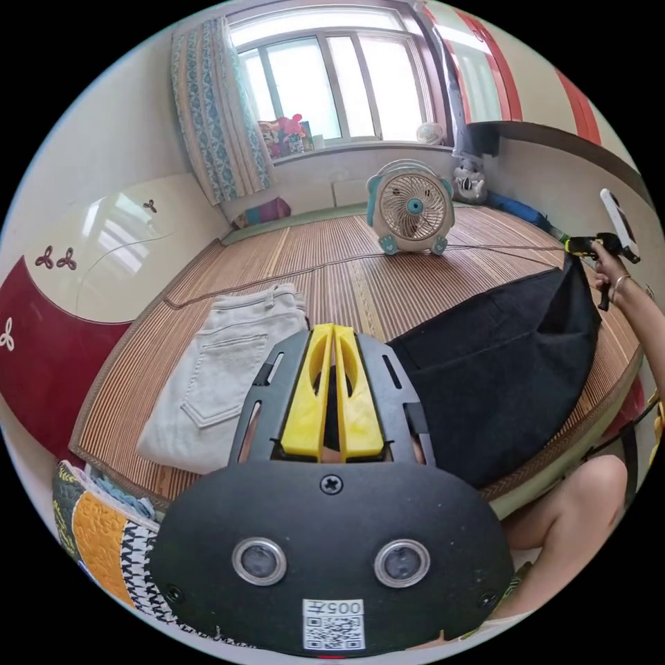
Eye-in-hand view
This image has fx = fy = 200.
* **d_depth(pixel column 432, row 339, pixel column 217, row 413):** 5.5 inches
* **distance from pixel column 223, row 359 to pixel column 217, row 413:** 4.1 inches
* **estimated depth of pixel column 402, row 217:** 22.3 inches
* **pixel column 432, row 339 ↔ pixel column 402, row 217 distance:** 17.7 inches
